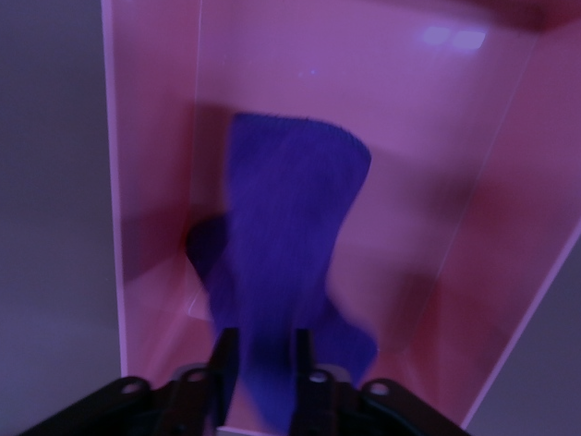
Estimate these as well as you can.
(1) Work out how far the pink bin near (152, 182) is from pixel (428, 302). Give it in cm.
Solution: 25.2
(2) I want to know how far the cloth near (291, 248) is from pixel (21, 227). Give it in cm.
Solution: 27.2
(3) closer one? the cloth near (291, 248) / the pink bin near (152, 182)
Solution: cloth
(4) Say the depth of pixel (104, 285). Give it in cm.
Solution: 33.8
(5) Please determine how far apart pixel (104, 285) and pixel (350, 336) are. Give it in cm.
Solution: 25.5
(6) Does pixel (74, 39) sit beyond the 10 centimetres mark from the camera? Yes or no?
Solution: yes
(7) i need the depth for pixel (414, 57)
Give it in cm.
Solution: 23.9
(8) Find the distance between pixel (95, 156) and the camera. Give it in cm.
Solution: 28.4
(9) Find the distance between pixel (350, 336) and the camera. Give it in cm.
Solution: 19.1
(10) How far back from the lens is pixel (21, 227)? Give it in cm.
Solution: 31.7
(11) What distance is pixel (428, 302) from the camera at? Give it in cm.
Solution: 32.0
